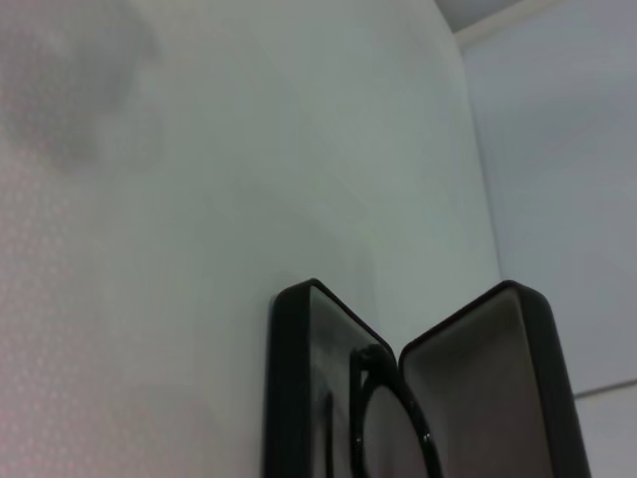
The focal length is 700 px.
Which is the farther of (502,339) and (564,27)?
(564,27)

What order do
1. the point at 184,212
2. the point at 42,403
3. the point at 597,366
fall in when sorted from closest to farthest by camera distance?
the point at 42,403, the point at 184,212, the point at 597,366

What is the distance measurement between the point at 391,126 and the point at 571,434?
23.5cm

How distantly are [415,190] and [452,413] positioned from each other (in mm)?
183

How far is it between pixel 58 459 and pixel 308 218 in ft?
0.48

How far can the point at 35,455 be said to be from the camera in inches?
5.53

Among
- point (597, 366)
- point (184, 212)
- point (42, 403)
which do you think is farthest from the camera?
point (597, 366)

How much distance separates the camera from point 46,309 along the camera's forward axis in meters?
0.15

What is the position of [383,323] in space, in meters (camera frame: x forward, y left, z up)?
(0.303, -0.028, -0.036)

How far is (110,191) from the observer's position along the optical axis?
0.18 m

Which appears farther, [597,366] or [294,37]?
[597,366]

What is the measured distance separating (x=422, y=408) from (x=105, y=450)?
132 mm

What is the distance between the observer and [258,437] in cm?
20.3

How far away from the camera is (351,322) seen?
0.24 m

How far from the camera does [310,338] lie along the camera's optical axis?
0.707ft

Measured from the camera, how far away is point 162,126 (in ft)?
0.68

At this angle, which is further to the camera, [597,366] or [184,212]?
[597,366]

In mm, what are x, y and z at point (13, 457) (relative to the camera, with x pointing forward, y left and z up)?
(136, 59, -42)

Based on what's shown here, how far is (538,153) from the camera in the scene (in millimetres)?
538

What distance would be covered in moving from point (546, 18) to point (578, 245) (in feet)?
0.74

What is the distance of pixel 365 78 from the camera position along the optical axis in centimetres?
38.7

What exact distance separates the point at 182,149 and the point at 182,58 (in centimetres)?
3.5

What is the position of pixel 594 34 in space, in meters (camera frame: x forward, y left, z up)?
(0.566, -0.218, 0.162)
